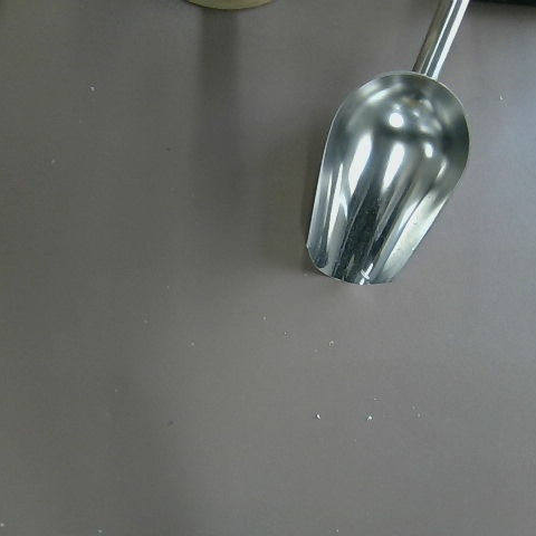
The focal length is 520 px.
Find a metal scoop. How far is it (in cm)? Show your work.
Pixel: (394, 156)
Endpoints: (363, 284), (423, 43)
Apparent size = √((423 − 363)² + (284 − 43)²) = 248 px
Real size ≈ 16.6 cm
Distance = focal length × real size / apparent size = 520 × 16.6 / 248 = 34.8 cm
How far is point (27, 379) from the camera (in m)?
0.353
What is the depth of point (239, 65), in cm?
36.9
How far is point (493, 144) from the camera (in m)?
0.396
